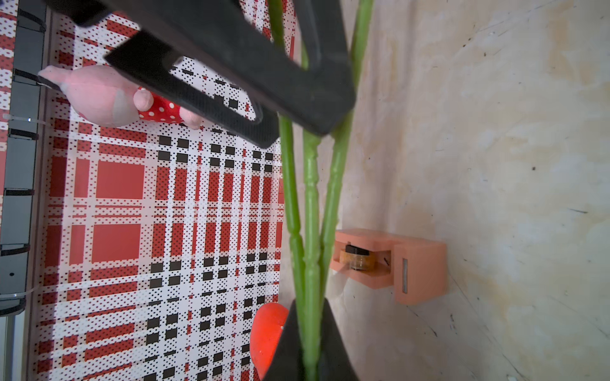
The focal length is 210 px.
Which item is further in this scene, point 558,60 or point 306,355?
point 558,60

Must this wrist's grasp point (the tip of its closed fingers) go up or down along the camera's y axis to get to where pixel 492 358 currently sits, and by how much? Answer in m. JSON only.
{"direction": "down", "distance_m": 0.073}

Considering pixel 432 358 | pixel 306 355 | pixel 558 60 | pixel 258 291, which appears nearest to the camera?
pixel 306 355

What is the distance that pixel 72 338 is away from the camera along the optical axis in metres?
0.394

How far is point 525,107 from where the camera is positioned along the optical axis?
0.512 feet

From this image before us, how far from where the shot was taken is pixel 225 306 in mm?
534

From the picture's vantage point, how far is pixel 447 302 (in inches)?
7.70

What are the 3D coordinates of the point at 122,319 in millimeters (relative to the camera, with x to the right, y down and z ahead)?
(-375, 249, 431)

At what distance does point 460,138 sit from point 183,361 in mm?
660

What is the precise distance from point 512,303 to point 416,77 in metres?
0.211

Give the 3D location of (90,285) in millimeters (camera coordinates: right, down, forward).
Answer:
(-413, 172, 405)

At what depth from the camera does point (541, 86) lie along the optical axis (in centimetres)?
14.9

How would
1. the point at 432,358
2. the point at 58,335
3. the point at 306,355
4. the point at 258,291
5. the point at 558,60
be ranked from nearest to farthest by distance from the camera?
the point at 306,355
the point at 558,60
the point at 432,358
the point at 58,335
the point at 258,291

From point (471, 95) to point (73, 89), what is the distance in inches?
19.88

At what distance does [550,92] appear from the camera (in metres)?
0.146

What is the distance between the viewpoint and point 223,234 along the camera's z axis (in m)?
0.530

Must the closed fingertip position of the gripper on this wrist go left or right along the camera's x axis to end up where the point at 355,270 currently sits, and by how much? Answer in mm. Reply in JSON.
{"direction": "right", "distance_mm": 49}

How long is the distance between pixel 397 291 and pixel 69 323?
22.64 inches

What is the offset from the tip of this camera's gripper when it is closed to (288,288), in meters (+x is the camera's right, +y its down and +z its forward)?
(-0.046, 0.168, 0.401)

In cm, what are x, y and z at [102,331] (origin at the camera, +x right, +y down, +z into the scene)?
(-40.1, 26.2, 41.6)

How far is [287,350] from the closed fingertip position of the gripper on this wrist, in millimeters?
32

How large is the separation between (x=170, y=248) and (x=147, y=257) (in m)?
0.043

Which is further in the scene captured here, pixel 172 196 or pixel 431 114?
pixel 172 196

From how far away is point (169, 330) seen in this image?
0.474 metres

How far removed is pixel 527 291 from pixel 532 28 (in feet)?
0.583

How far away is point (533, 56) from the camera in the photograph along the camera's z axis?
15.4cm

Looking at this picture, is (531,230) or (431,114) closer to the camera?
(531,230)
